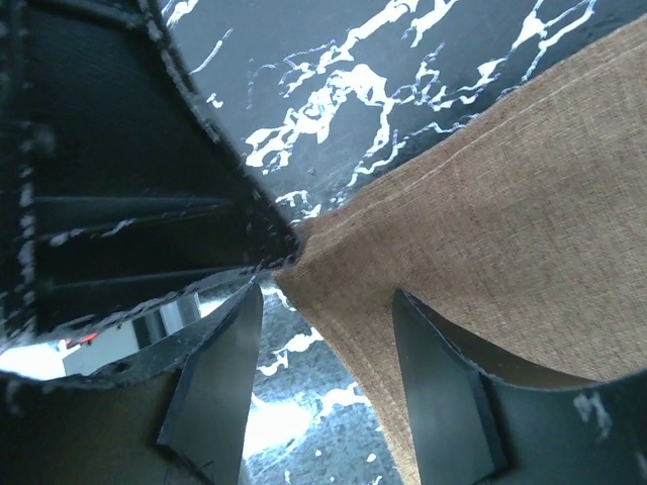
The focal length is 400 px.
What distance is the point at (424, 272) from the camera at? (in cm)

15.8

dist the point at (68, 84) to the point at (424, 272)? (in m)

0.130

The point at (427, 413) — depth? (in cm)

9.8

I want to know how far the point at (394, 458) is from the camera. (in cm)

17.7

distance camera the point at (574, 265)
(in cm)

14.3

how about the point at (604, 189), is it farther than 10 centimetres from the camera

Yep

